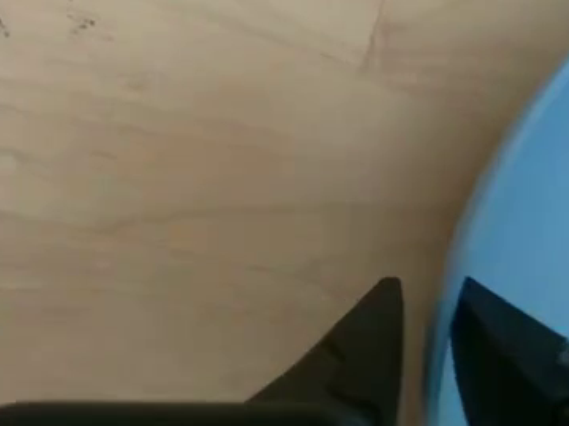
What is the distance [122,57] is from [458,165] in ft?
0.25

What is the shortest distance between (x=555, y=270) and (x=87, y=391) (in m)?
0.10

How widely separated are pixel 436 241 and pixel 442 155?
0.02 metres

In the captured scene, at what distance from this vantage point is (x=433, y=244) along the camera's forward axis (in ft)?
0.40

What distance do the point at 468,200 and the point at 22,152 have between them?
0.09 meters

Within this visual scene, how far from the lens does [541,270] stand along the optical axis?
0.354ft

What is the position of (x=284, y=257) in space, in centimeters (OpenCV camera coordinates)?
(0.0, 1.0, 11.6)

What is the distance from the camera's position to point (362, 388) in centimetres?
6.0

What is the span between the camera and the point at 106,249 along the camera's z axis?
0.11 metres

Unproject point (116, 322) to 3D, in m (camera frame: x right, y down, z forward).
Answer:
(-0.034, 0.022, 0.113)

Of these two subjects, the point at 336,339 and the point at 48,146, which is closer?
the point at 336,339

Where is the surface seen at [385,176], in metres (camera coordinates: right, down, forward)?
(0.023, -0.008, 0.116)

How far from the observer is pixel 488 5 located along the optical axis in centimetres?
11.3

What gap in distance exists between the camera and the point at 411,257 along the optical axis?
12.0 cm

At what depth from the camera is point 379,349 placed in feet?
0.23

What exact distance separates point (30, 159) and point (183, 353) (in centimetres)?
4.9

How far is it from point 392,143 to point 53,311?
0.256ft

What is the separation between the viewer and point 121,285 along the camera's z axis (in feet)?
0.37

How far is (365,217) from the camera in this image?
0.383 ft

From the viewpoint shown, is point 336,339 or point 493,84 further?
point 493,84

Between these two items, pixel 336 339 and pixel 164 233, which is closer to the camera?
pixel 336 339
